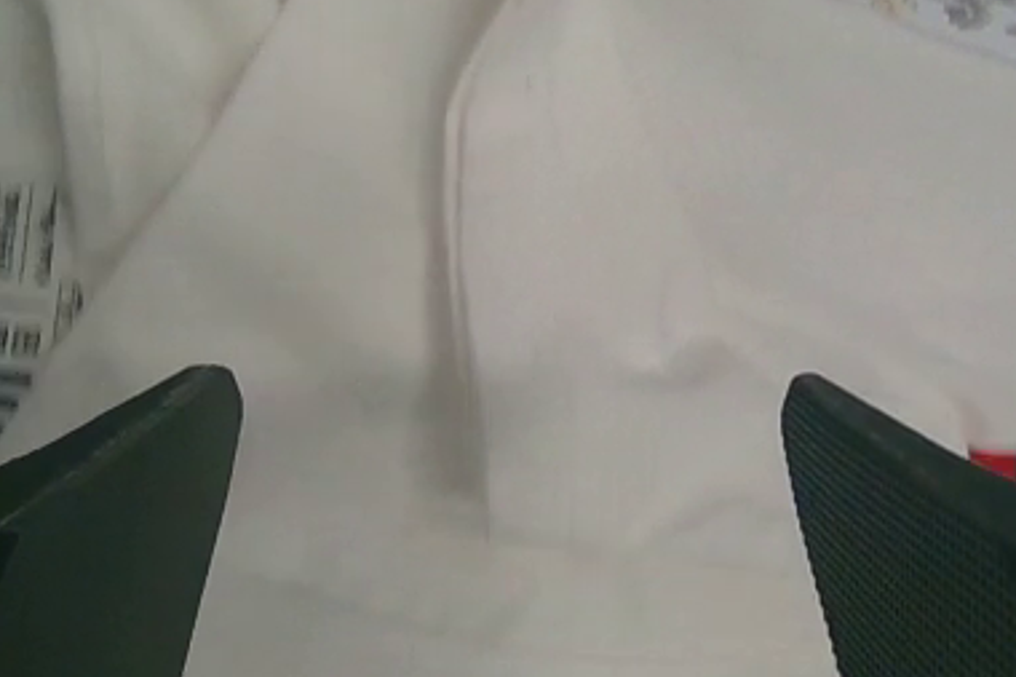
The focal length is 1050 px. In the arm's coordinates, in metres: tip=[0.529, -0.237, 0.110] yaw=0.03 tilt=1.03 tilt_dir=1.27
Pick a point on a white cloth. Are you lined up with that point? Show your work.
White cloth: at (512, 188)
Where the gripper would land if lowered straight down: (313, 376)
Offset right in the image ≈ 0.047 m
Offset up in the image ≈ 0.044 m
Image right, in the arm's axes = (cos(yaw), sin(yaw)) = (cos(0.03), sin(0.03)) = (1.000, 0.030)
Image up, in the arm's axes = (-sin(yaw), cos(yaw)) = (-0.030, 1.000)
Move = offset right · image right + offset up · image up = 0.047 · (1.000, 0.030) + 0.044 · (-0.030, 1.000) = (0.046, 0.045) m
Goal = tip + move = (0.529, -0.237) + (0.046, 0.045) = (0.575, -0.192) m
Length of the move = √(0.046² + 0.045²) = 0.064 m
Lined up (within 0.02 m)? 0.064 ≥ 0.02, so no
